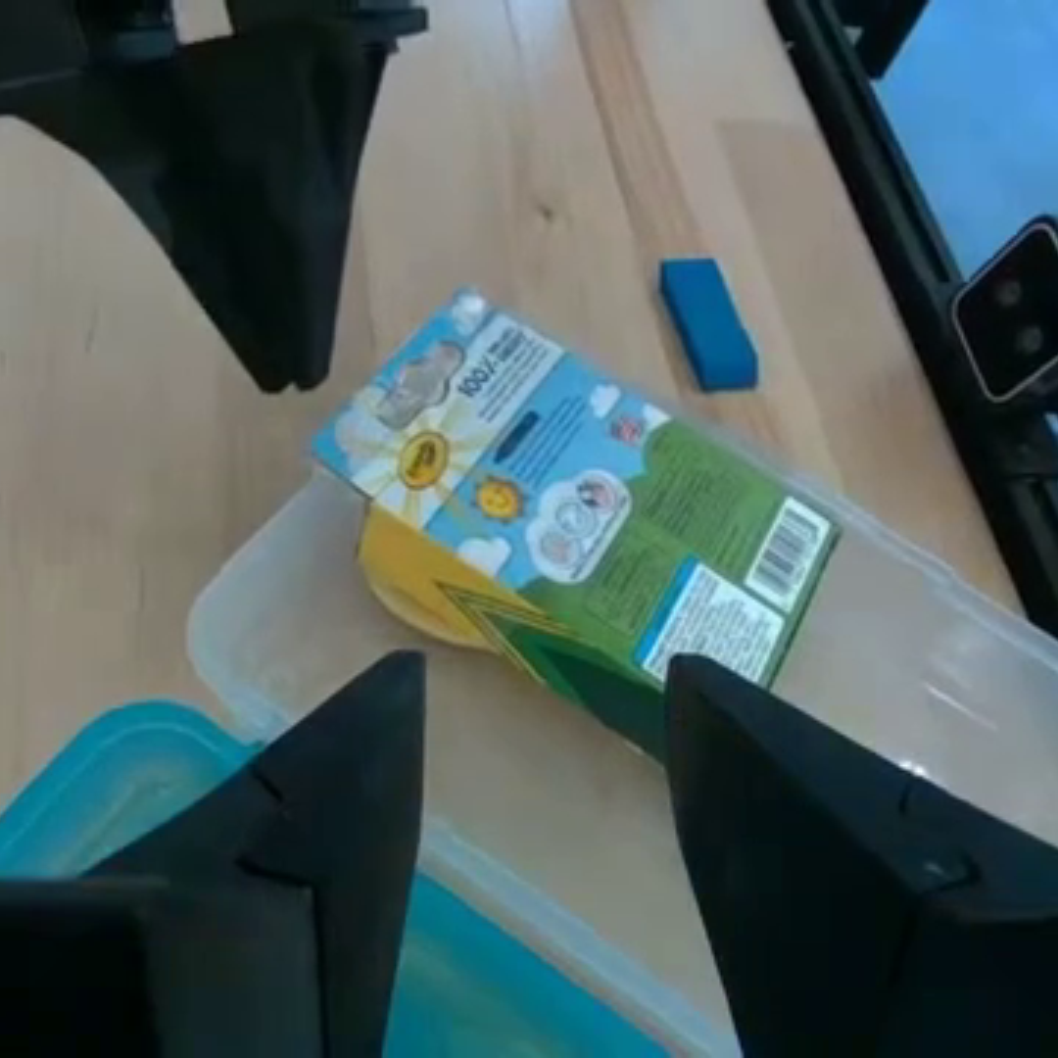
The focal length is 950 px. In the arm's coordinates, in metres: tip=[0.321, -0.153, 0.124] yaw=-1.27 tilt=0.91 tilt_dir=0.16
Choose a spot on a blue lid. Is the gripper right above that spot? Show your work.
Blue lid: pixel (489, 1000)
Going straight down, the gripper lands at: (411, 909)
Offset right in the image ≈ 0.018 m
Offset up in the image ≈ -0.019 m
Image right, in the arm's axes = (cos(yaw), sin(yaw)) = (cos(-1.27), sin(-1.27)) = (0.296, -0.955)
Image up, in the arm's axes = (-sin(yaw), cos(yaw)) = (0.955, 0.296)
Move = offset right × image right + offset up × image up = 0.018 × (0.296, -0.955) + (-0.019) × (0.955, 0.296) = (-0.013, -0.023) m
Goal = tip + move = (0.321, -0.153) + (-0.013, -0.023) = (0.308, -0.176) m
Length of the move = √((-0.013)² + (-0.023)²) = 0.026 m
Lined up (within 0.02 m)? 0.026 ≥ 0.02, so no
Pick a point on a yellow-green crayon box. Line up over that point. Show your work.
Yellow-green crayon box: pixel (586, 542)
Going straight down, the gripper lands at: (411, 909)
Offset right in the image ≈ 0.033 m
Offset up in the image ≈ 0.072 m
Image right, in the arm's axes = (cos(yaw), sin(yaw)) = (cos(-1.27), sin(-1.27)) = (0.296, -0.955)
Image up, in the arm's axes = (-sin(yaw), cos(yaw)) = (0.955, 0.296)
Move = offset right × image right + offset up × image up = 0.033 × (0.296, -0.955) + 0.072 × (0.955, 0.296) = (0.079, -0.010) m
Goal = tip + move = (0.321, -0.153) + (0.079, -0.010) = (0.400, -0.163) m
Length of the move = √(0.079² + (-0.010)²) = 0.080 m
Lined up before the move (within 0.02 m)? 0.080 ≥ 0.02, so no
